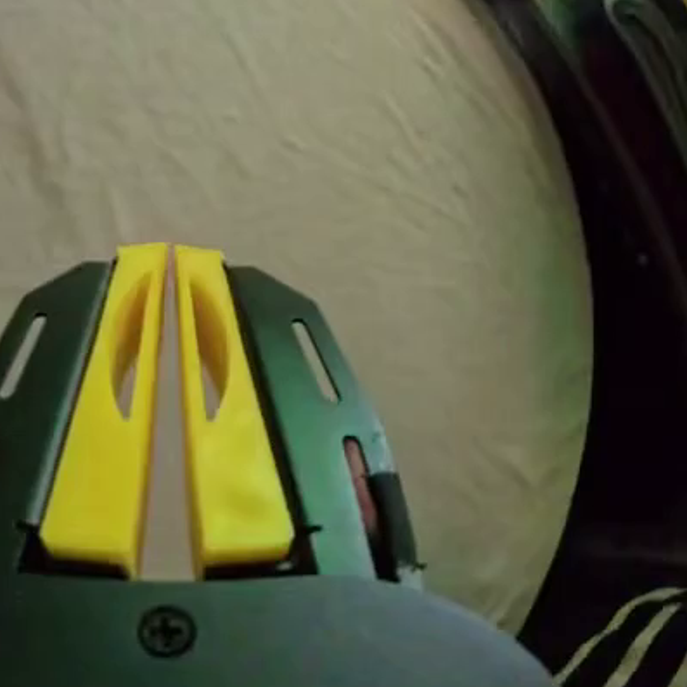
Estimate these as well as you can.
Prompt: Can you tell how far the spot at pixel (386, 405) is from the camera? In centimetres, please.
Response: 26.7 centimetres

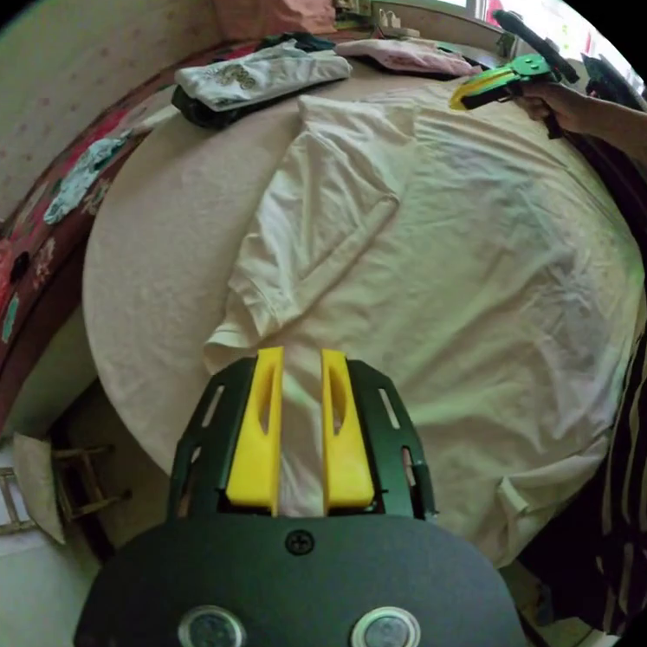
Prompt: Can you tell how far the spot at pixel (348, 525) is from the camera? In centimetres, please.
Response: 4.4 centimetres

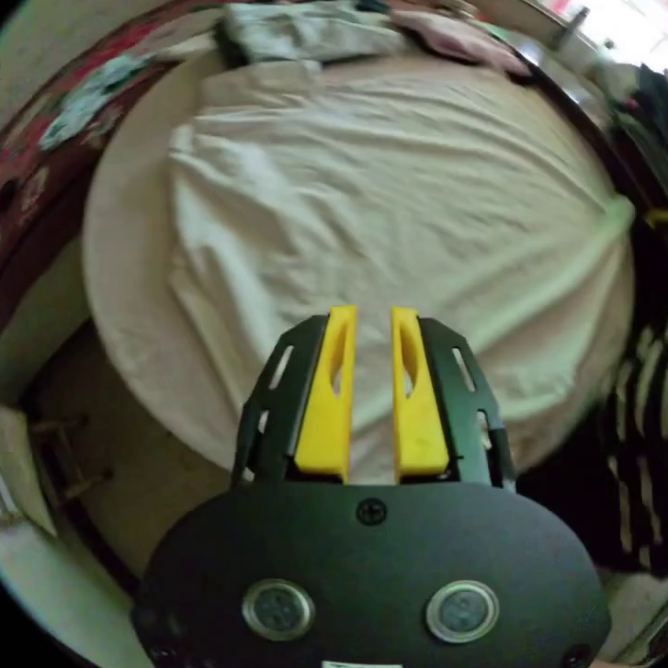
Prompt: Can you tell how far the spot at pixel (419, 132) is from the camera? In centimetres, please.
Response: 26.0 centimetres

